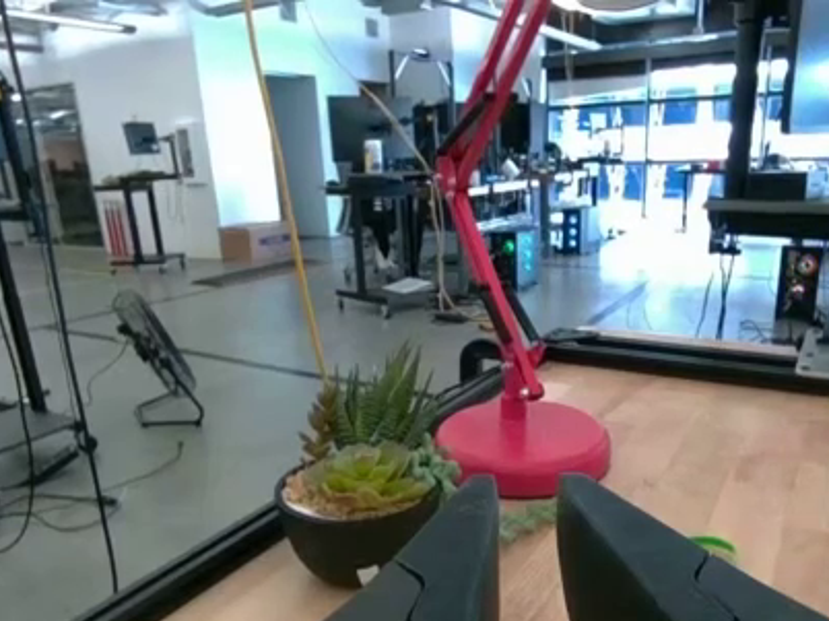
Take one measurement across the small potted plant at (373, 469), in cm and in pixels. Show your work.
Physical span ≈ 10.4 cm
Edge pixels: (281, 515), (432, 440)
Span in the image = √((432 − 281)² + (515 − 440)²) = 169 px
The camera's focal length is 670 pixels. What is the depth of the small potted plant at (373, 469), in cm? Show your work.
Depth = focal length × physical span / span in the image = 670 × 10.4 / 169 = 41.2 cm
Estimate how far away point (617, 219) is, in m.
4.560
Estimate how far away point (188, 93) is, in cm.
482.8
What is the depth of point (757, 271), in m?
3.955
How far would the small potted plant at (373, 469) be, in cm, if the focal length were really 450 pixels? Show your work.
Depth = focal length × physical span / span in the image = 450 × 10.4 / 169 = 27.7 cm
